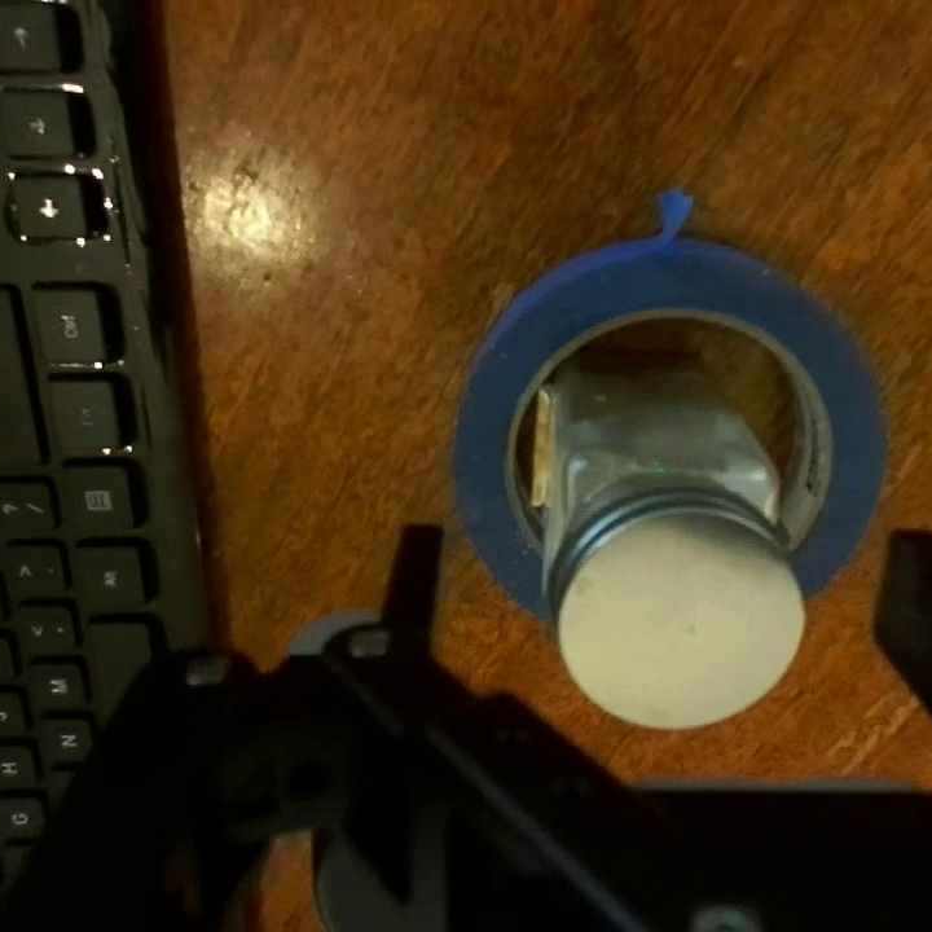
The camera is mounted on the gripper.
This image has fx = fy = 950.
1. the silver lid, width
4.2 centimeters
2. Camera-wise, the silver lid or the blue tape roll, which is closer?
The silver lid
